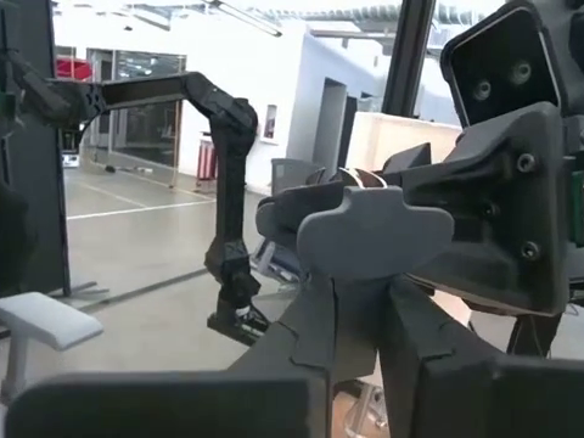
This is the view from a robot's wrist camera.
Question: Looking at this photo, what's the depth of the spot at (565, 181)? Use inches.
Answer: Around 4.1 inches.

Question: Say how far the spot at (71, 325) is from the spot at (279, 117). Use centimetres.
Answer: The distance is about 474.3 centimetres.

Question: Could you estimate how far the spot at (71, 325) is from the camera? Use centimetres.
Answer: About 76.3 centimetres.

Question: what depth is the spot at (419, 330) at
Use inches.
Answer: It's 2.7 inches away.

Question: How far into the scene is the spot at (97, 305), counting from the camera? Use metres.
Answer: I'd say 2.442 metres.

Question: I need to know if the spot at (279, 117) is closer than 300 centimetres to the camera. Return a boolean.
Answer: False

